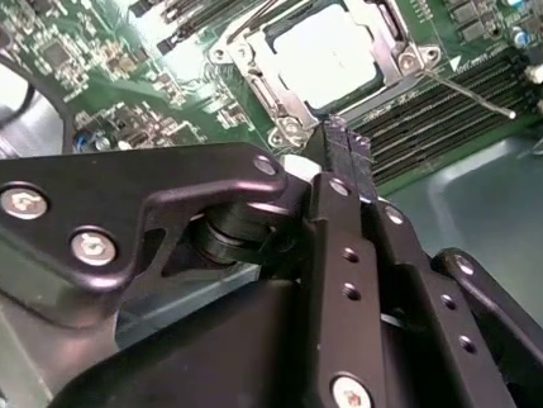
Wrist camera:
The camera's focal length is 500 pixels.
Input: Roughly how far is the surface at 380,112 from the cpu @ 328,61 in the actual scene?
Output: 0.042 m
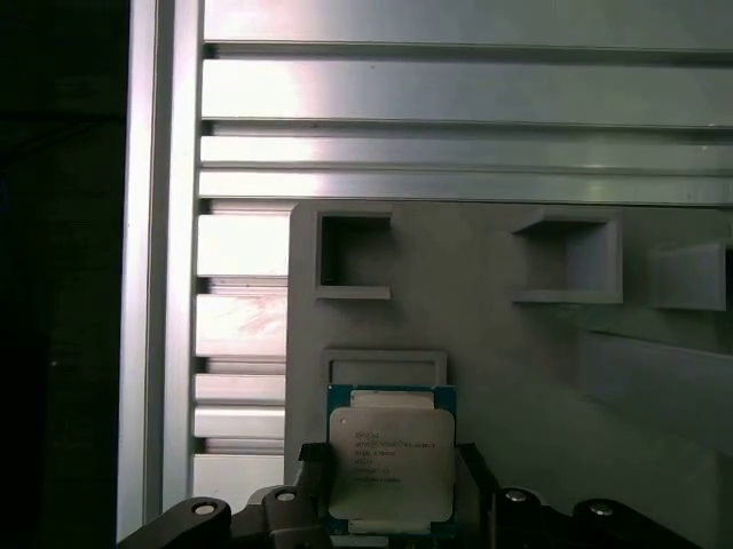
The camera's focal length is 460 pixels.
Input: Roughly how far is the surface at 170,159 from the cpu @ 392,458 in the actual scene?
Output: 0.179 m
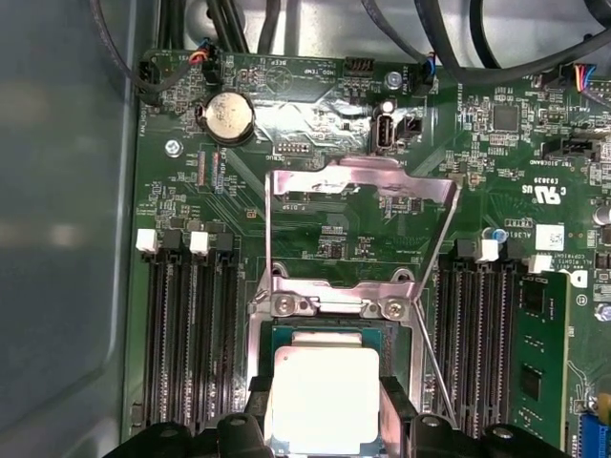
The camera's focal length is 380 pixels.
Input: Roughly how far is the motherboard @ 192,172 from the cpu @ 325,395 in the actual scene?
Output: 0.108 m
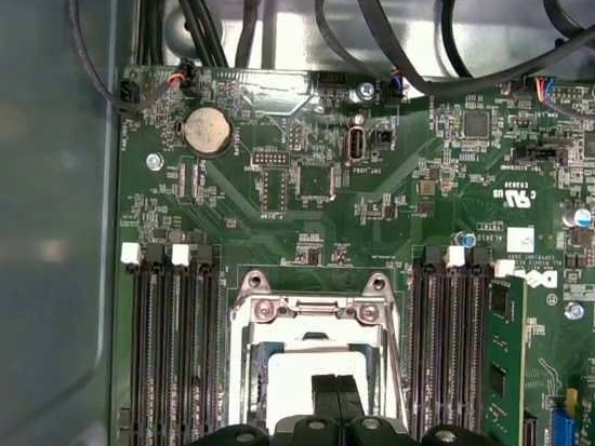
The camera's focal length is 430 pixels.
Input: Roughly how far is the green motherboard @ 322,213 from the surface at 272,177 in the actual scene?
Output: 0.028 m
